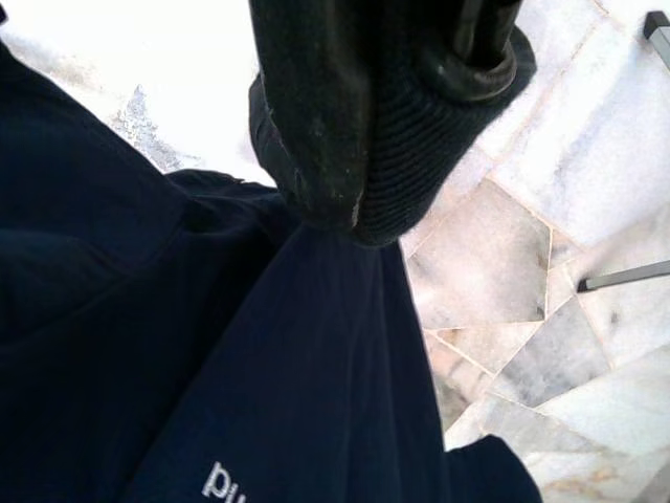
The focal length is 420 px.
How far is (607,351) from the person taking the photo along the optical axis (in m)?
0.882

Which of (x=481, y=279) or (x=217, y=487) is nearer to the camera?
(x=217, y=487)

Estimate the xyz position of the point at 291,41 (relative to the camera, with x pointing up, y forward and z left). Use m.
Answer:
(0.037, 0.072, 0.008)

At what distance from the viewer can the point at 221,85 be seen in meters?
0.652

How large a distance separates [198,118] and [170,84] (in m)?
0.064

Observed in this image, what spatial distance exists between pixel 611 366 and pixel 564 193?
16.91 inches

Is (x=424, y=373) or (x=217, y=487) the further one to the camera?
(x=424, y=373)

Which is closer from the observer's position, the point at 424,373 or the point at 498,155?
the point at 424,373

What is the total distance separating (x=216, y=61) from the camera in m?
0.638

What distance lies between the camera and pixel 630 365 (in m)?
0.896

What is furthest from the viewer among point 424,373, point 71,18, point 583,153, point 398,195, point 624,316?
point 624,316

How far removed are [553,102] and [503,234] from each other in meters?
0.233

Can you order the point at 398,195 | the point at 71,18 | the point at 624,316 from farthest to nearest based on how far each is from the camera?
the point at 624,316
the point at 71,18
the point at 398,195

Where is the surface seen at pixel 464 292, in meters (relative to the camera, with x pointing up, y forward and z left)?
(-0.069, 0.817, -0.250)

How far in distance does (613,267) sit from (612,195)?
150 millimetres

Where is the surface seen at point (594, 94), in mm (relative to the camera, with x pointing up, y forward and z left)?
(263, 672, -418)

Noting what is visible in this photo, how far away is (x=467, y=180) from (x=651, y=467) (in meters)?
0.910

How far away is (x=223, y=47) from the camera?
63.0cm

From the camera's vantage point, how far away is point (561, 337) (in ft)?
2.837

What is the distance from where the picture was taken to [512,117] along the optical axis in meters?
0.681

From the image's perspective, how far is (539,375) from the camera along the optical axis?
90.5 cm

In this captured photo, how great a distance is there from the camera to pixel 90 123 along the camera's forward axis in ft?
0.495

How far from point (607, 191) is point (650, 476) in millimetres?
791
